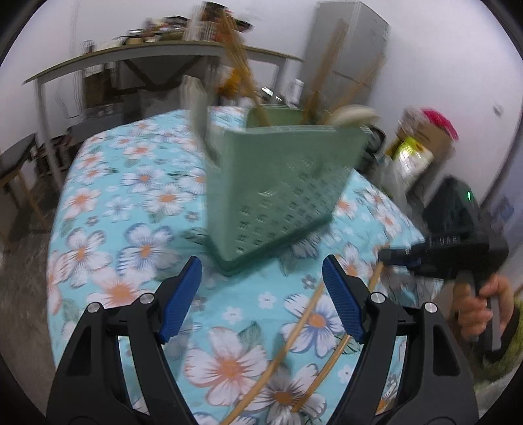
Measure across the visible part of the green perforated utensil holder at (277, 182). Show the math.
Actual size ≈ 15.1 cm
Edge pixels: (286, 107), (286, 244)
Size in pixels = 244 − 107 = 137 px
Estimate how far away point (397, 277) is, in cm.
22.4
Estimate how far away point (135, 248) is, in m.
0.181
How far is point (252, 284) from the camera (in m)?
0.186
